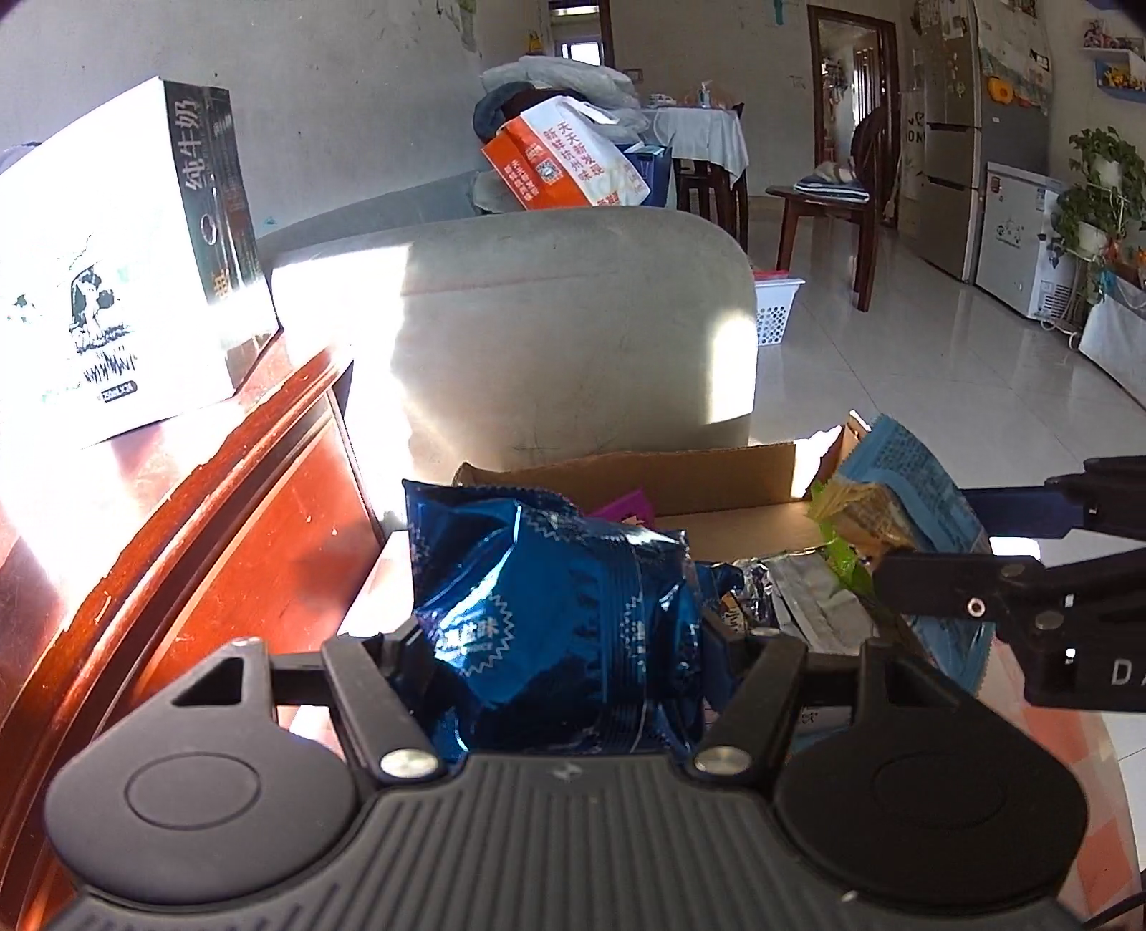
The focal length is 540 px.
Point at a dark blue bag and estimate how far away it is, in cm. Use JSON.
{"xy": [552, 616], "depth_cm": 10.1}
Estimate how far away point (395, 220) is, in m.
1.043
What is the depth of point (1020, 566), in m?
0.091
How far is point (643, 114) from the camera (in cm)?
171.7
